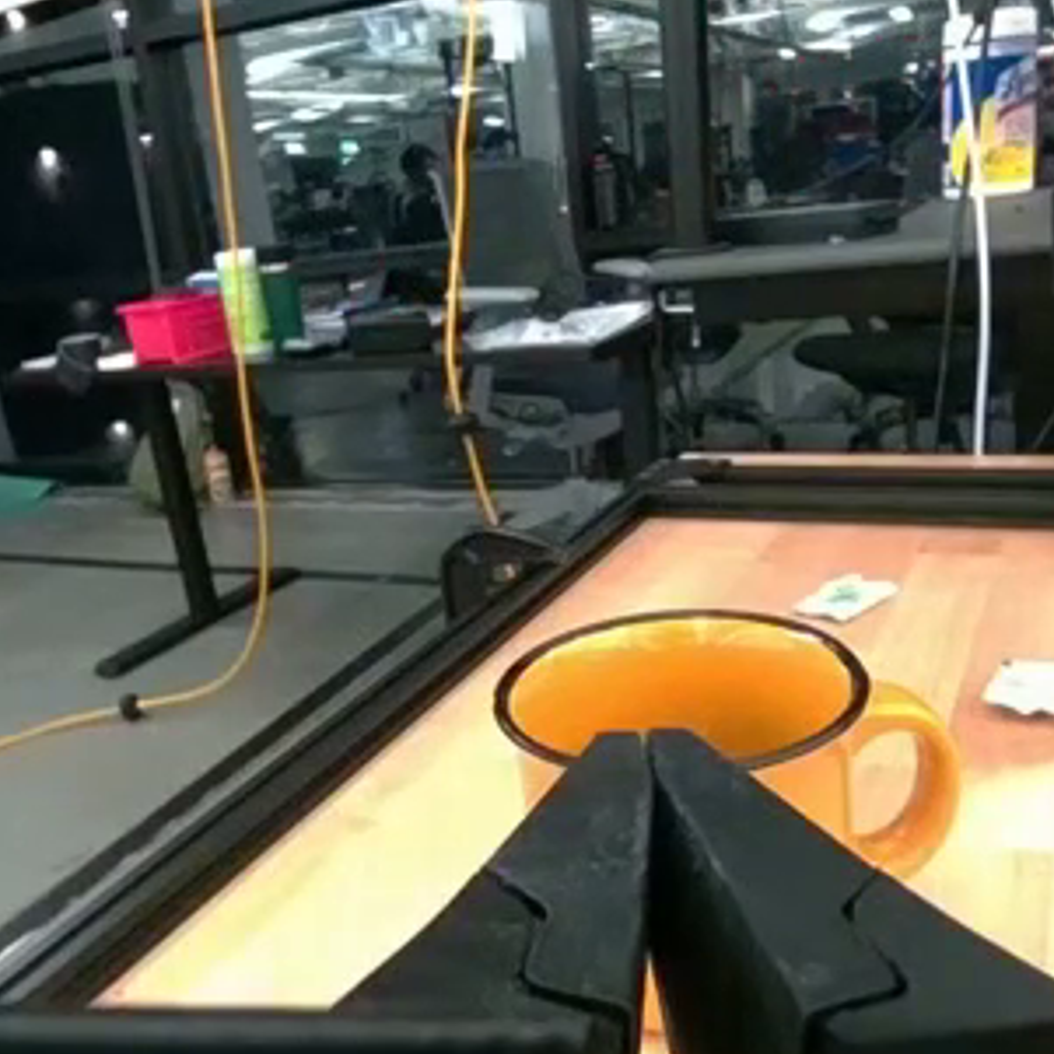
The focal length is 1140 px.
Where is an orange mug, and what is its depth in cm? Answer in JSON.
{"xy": [747, 681], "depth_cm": 38.6}
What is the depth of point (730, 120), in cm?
120.5
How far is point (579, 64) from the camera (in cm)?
339.2
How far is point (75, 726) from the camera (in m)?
2.731
